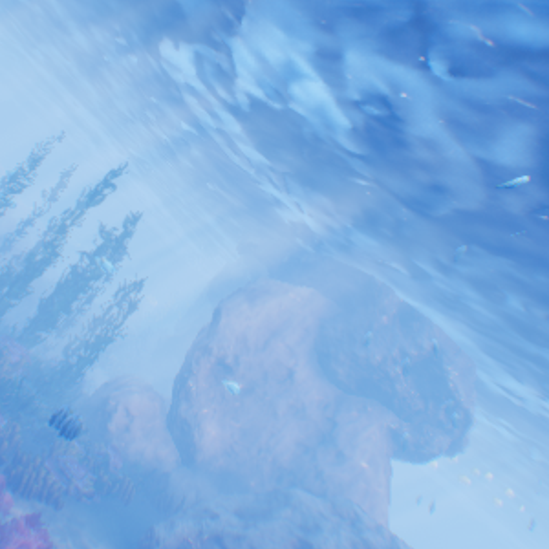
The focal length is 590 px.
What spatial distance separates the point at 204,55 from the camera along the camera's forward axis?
18077 mm

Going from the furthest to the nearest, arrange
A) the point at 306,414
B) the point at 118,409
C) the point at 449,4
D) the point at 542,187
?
1. the point at 306,414
2. the point at 118,409
3. the point at 542,187
4. the point at 449,4

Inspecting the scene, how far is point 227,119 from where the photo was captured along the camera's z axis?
71.6ft

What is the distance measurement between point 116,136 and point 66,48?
40.2 ft

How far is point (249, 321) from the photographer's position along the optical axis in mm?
23953

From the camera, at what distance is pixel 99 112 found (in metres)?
38.5

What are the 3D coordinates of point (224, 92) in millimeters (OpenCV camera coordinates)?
(-1783, -6377, 19648)

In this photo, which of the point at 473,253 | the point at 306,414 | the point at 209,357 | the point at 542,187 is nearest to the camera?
the point at 542,187

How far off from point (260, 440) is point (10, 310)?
51.1 ft

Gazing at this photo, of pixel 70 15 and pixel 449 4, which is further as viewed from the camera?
pixel 70 15

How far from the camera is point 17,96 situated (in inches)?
2663

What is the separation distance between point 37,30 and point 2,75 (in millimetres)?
36190

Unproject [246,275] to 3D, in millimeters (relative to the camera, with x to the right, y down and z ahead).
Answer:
(-2066, -165, 38633)

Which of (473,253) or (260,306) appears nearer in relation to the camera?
(473,253)

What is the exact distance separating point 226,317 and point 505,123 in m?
14.0

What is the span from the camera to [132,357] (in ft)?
135

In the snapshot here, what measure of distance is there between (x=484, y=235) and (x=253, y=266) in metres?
21.5

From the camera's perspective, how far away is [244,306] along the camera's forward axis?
2431 centimetres

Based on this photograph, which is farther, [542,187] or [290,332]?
[290,332]

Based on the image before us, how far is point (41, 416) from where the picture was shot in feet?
59.6

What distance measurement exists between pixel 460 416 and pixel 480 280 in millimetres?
8285

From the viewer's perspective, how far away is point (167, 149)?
33.3 meters

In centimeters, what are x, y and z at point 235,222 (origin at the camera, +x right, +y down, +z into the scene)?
(-268, -347, 3735)
